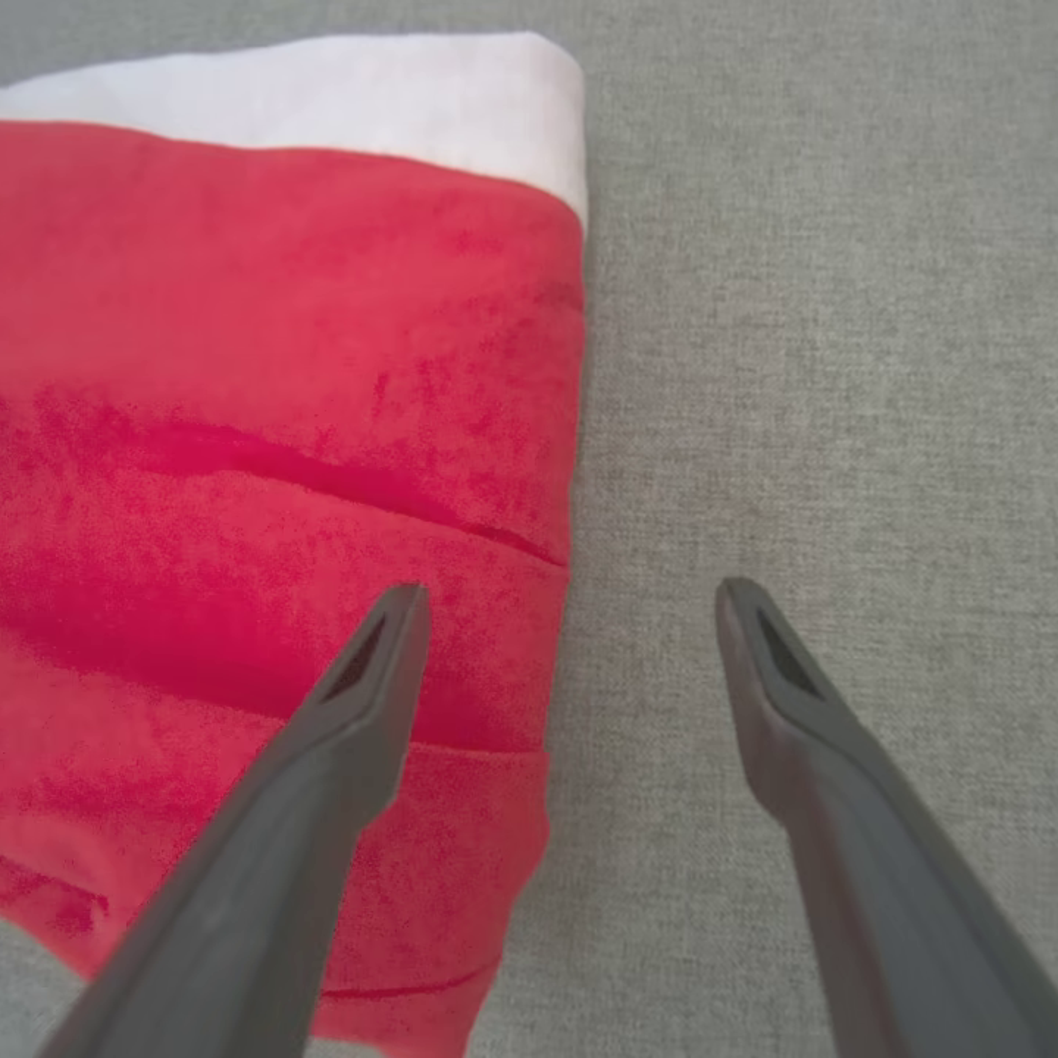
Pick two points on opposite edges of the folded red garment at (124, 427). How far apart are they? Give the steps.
Actual span ≈ 16.0 cm
Opposite edges: (55, 954), (164, 125)
Apparent span = √((164 − 55)² + (954 − 125)²) = 836 px
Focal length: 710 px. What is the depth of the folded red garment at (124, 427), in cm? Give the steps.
Depth = focal length × actual span / apparent span = 710 × 16.0 / 836 = 13.6 cm
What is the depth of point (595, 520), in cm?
14.7
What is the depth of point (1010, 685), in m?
0.13
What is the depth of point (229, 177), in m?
0.14
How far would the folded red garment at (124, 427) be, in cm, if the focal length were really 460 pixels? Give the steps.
Depth = focal length × actual span / apparent span = 460 × 16.0 / 836 = 8.8 cm
